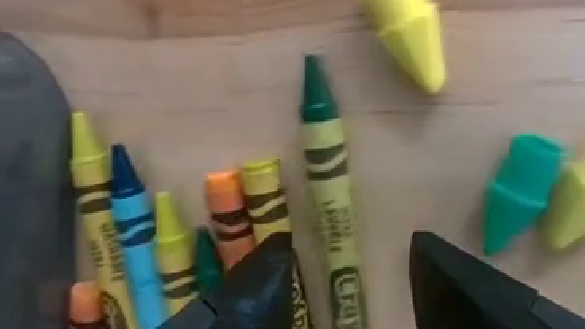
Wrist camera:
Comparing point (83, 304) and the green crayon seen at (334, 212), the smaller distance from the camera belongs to the green crayon seen at (334, 212).
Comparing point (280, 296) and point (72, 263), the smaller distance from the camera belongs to point (280, 296).
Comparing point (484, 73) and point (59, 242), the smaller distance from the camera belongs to point (484, 73).
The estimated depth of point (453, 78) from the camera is 9.9 centimetres.
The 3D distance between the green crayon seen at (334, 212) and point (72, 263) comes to 7.1 centimetres.
